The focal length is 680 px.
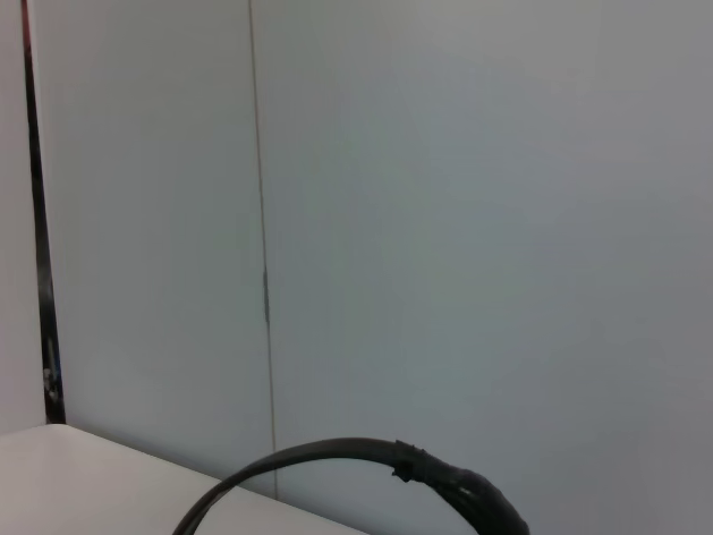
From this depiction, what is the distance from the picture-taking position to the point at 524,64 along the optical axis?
44.1 centimetres

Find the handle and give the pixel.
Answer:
(361, 448)

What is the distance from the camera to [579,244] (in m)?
0.43

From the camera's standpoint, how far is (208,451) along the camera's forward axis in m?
0.70

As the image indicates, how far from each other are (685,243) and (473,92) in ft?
0.55

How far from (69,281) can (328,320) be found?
0.41m

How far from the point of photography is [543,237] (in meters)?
0.45

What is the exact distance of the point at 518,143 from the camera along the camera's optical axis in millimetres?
450

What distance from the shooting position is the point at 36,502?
625mm

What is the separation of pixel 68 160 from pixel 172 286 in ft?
0.72

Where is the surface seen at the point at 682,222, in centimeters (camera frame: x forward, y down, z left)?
(39.5, -2.6, -18.7)

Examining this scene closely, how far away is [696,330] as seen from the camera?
0.40 m

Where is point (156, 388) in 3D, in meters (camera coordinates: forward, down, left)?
(0.743, 0.130, 0.214)

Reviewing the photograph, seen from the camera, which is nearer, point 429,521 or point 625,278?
point 625,278

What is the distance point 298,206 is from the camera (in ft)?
1.90

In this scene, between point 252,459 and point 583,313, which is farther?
point 252,459

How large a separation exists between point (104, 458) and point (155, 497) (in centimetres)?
13.3
